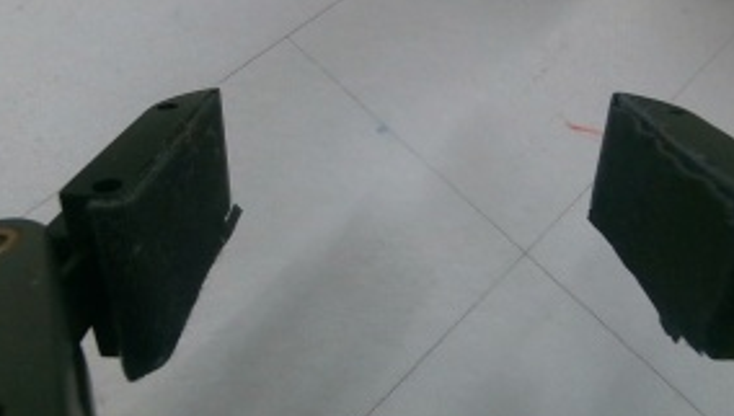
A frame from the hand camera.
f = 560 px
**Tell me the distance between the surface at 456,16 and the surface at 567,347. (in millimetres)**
103 millimetres

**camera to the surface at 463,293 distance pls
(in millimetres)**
138 millimetres

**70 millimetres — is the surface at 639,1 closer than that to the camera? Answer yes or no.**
No

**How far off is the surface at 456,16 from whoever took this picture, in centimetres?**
17.3 centimetres

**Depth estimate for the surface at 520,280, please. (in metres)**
0.139 metres

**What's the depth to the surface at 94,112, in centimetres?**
15.7 centimetres

